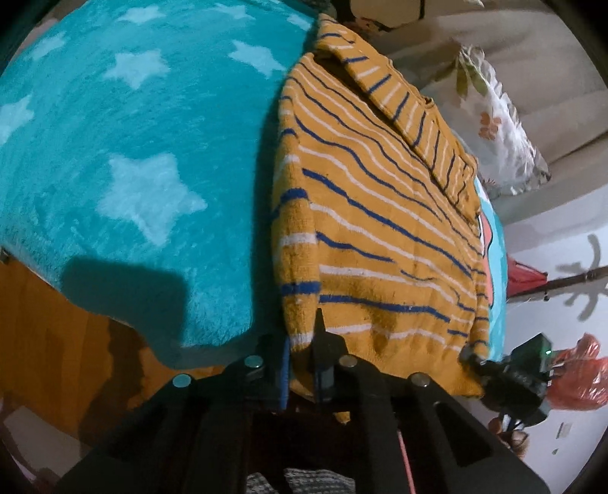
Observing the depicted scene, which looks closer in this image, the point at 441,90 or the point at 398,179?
the point at 398,179

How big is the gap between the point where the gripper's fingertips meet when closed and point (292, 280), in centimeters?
3.3

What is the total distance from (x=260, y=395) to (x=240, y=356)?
0.174ft

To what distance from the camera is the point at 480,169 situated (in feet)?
1.587

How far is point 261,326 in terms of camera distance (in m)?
0.119

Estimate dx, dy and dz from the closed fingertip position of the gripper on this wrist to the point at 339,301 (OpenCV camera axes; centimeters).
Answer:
(2.4, -0.5, 1.1)

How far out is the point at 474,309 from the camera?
251mm

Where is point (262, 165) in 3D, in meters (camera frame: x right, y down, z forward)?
(-0.024, -0.057, 0.140)

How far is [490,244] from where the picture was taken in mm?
438

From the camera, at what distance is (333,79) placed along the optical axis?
202 millimetres

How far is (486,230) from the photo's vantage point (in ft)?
1.436

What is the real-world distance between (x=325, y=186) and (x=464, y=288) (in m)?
0.231

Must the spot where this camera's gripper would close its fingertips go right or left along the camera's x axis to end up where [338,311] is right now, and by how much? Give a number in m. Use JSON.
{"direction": "right", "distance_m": 0.024}

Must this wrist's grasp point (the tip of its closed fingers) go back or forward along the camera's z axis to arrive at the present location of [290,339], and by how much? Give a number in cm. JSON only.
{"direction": "back", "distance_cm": 3.0}

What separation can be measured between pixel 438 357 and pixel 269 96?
29.0cm

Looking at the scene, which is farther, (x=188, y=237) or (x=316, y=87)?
(x=316, y=87)

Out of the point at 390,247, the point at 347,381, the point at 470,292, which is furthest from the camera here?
the point at 470,292

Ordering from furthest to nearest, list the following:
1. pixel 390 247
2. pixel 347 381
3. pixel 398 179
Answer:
pixel 398 179 > pixel 390 247 > pixel 347 381

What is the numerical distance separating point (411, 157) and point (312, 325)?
0.245 meters

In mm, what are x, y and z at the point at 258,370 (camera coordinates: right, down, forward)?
(-15, 40, 73)

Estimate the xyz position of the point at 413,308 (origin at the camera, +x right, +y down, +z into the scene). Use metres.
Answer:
(0.086, 0.042, 0.161)

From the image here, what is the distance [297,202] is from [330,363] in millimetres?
77

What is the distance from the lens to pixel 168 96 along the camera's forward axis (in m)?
0.107

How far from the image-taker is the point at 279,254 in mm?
114

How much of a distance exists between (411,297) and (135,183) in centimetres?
19.6

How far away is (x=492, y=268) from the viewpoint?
0.416 meters

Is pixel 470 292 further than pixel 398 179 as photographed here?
Yes
